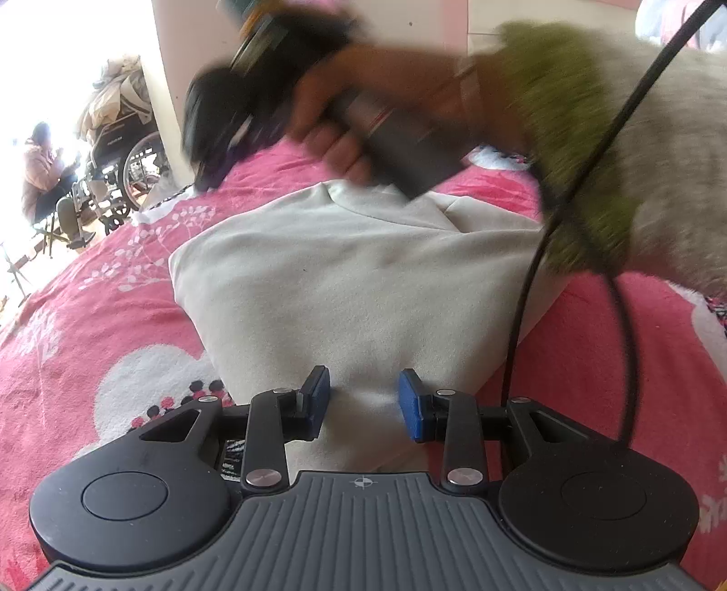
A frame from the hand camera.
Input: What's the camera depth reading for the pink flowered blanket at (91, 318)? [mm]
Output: The camera is separated from the pink flowered blanket at (91, 318) by 267mm.
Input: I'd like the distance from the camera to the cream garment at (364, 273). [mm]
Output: The depth at the cream garment at (364, 273) is 196mm.
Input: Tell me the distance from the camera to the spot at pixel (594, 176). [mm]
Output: The spot at pixel (594, 176) is at a depth of 123mm.
